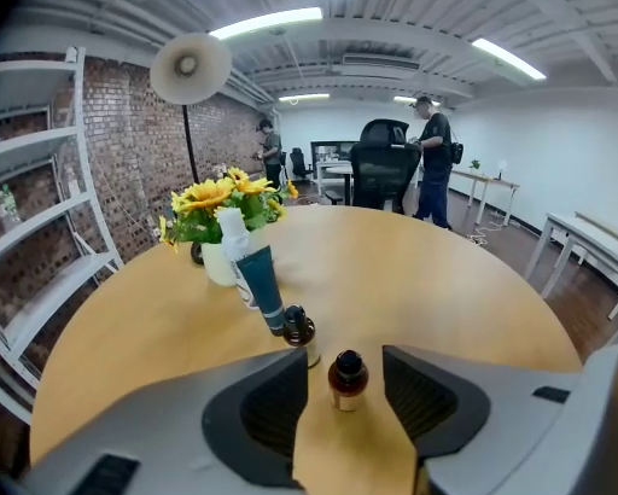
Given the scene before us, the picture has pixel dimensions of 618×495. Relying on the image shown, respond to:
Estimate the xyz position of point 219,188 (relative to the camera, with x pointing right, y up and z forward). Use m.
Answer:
(-0.144, 0.092, 0.275)

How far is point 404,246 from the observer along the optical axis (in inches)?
14.59

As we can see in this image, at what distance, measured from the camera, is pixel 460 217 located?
250.5cm

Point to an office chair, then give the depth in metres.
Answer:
[382,158], 0.964 metres

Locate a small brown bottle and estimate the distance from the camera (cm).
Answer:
(298, 327), 15.0 cm

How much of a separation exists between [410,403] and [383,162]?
116.2 centimetres

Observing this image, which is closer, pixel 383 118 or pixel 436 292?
pixel 436 292

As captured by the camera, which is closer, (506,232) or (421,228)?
(421,228)

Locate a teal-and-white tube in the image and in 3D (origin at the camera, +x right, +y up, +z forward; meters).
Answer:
(256, 280), at (-0.052, -0.032, 0.179)

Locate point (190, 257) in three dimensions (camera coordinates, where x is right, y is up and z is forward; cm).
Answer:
(-29.9, -2.3, 42.8)

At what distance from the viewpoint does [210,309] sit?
0.880 feet

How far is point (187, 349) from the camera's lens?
20.5 centimetres

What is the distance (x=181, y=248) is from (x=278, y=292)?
439 millimetres

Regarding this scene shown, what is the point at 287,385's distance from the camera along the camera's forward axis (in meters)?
0.085

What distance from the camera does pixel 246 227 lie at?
0.281 metres

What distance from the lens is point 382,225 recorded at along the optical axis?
49.0 cm

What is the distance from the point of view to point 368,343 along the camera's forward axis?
0.189 m

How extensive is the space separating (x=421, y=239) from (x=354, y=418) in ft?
1.318

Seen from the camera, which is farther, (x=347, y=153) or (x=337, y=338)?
(x=347, y=153)

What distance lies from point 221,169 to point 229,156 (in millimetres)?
1222
